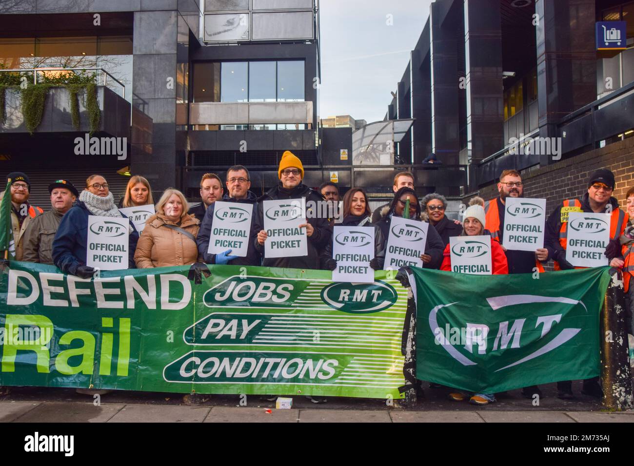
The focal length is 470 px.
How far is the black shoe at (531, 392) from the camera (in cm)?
528.1
